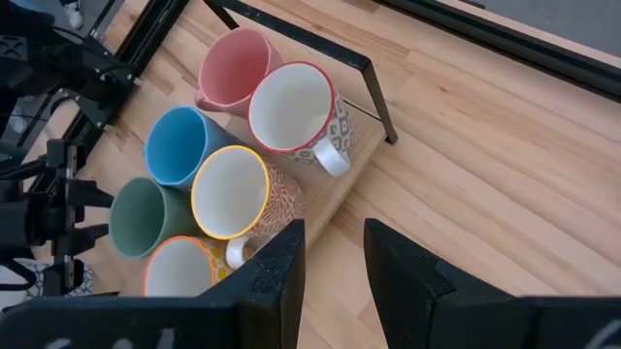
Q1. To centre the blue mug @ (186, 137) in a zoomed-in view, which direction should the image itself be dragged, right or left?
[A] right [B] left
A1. [A] right

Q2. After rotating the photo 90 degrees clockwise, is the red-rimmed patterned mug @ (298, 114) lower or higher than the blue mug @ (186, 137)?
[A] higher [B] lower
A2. [B] lower

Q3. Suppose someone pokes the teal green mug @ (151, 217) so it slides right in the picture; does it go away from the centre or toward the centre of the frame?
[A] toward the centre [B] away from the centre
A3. [A] toward the centre

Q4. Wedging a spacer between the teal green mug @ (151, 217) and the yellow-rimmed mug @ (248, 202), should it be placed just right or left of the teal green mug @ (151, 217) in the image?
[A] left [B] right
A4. [B] right

